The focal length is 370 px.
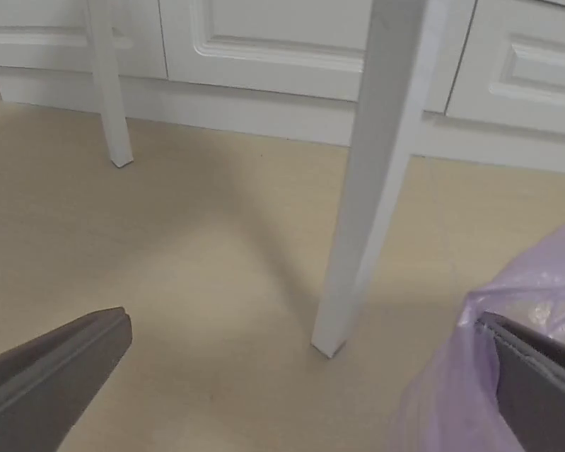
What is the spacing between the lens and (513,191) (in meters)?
0.490

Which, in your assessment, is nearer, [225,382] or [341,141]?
[225,382]

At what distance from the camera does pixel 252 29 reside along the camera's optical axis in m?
0.417

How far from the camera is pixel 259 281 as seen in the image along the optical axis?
1.273 ft

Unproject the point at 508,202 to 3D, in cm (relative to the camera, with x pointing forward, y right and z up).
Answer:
(47.4, 32.1, 2.1)

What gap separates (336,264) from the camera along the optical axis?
241 millimetres

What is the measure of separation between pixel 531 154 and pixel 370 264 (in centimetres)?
43.8

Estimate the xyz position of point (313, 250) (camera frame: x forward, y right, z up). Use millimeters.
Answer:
(418, 35, -28)

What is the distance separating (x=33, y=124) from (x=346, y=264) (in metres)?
0.596

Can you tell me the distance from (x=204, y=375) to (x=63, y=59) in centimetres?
50.2

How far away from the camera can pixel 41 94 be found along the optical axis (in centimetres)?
56.0

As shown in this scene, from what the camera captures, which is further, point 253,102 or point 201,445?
point 253,102

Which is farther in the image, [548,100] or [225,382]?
[548,100]

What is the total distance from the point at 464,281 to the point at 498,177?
0.218m

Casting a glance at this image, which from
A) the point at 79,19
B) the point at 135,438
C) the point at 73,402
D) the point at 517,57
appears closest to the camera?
the point at 73,402

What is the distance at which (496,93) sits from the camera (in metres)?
0.427

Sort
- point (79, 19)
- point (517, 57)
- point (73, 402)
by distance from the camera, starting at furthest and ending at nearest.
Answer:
1. point (79, 19)
2. point (517, 57)
3. point (73, 402)

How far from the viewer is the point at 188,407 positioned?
0.988 feet

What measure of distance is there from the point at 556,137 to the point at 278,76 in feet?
1.426

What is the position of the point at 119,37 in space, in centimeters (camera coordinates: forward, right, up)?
(44.9, -23.7, 25.9)

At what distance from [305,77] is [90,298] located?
14.57 inches

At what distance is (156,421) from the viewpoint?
29.1 centimetres

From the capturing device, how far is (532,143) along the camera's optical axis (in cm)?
48.2
